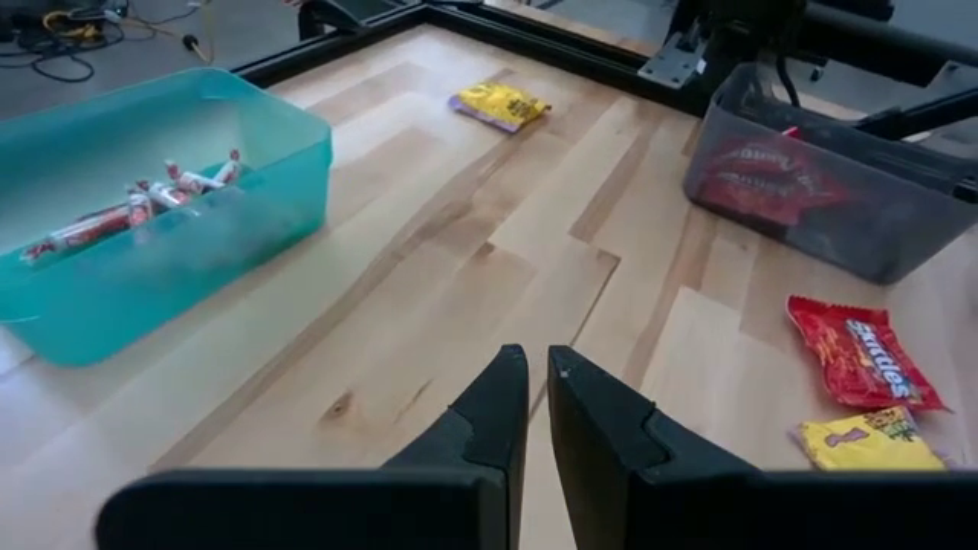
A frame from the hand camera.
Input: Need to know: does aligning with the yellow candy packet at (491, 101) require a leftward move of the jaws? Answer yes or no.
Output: yes
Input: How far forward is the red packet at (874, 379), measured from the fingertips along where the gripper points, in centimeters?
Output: 15.8 centimeters
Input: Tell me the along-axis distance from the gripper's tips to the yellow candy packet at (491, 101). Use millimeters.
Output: 401 millimeters
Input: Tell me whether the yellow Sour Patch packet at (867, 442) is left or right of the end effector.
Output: right
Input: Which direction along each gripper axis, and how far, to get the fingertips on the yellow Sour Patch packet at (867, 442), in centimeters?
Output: 18.3 centimeters right, 11.1 centimeters down and 11.4 centimeters forward
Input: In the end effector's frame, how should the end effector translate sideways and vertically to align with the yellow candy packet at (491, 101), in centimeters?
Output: 1.4 centimeters left and 5.4 centimeters up
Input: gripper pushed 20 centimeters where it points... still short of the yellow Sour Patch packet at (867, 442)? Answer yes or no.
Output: no
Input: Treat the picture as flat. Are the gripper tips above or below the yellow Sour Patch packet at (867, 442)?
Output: above
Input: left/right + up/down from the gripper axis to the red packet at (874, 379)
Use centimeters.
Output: 21.7 centimeters right and 10.0 centimeters down
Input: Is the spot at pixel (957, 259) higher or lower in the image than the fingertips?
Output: higher
